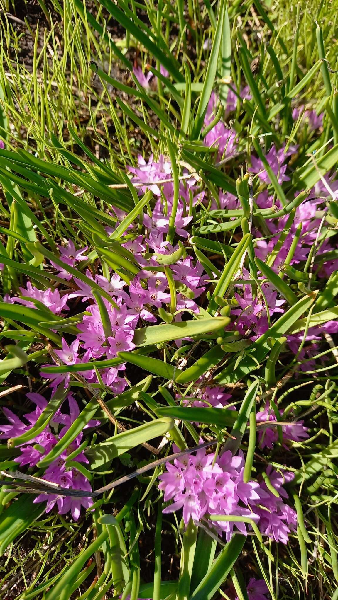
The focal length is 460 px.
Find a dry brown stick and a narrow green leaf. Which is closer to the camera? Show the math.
Dry brown stick: at (151, 466), depth ≈ 29.4 cm
Narrow green leaf: at (225, 59), depth ≈ 36.8 cm
Comparison: 29.4 < 36.8
Answer: dry brown stick
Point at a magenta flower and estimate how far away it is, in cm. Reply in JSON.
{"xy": [44, 298], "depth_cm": 33.8}
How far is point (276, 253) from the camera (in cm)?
34.5
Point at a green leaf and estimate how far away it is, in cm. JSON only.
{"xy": [90, 414], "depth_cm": 31.2}
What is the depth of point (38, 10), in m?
0.479
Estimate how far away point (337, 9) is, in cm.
42.7
